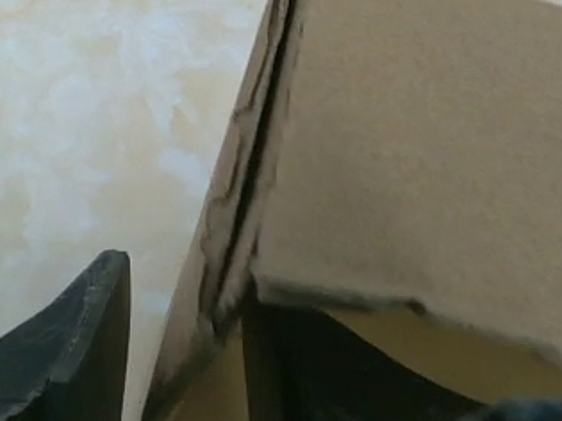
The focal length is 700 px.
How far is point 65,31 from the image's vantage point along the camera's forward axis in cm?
29.3

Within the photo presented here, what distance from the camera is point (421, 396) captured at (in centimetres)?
7.9

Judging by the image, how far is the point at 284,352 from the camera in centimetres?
9.3

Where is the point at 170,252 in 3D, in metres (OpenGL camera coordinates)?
(-0.043, -0.016, -0.264)

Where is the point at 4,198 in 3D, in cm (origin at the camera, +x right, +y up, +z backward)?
(-10.6, 0.4, -25.6)

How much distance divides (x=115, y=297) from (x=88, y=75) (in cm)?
19.4

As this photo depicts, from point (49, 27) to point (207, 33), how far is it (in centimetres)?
7.1

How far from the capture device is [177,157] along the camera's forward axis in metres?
0.281

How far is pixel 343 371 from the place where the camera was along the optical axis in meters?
0.085

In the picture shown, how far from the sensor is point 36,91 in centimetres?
27.8

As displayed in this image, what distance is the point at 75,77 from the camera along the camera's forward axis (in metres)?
0.284

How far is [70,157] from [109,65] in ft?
0.157

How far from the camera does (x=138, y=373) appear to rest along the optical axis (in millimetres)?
244

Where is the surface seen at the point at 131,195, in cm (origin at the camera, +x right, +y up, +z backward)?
(-5.9, 0.6, -27.0)

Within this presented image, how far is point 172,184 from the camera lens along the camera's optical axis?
0.904 ft

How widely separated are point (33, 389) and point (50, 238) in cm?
19.1
